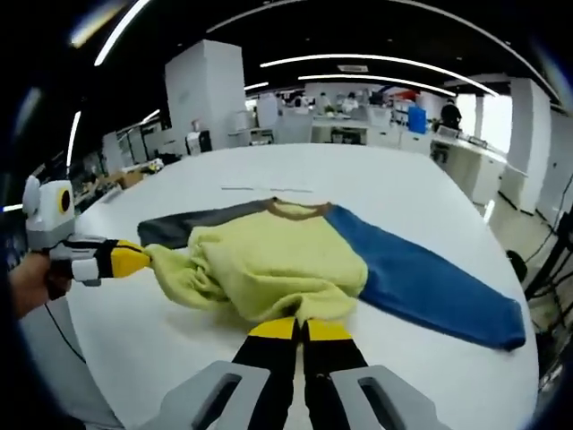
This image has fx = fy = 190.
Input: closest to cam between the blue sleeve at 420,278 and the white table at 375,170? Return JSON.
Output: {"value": "blue sleeve"}
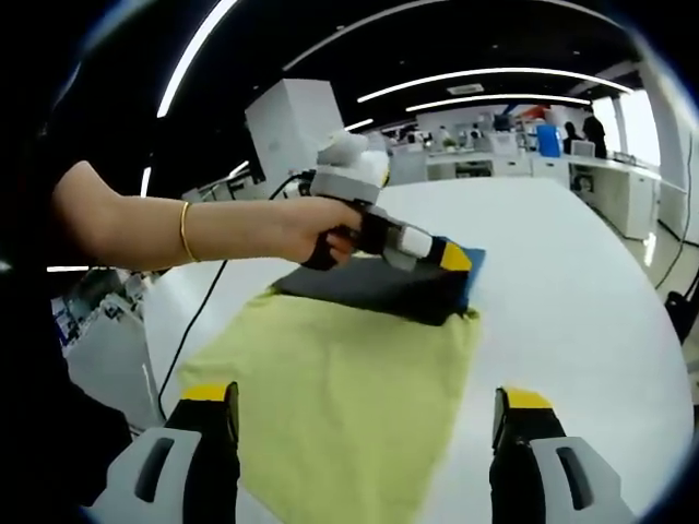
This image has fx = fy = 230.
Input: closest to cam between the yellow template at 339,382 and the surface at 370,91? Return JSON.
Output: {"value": "yellow template at 339,382"}
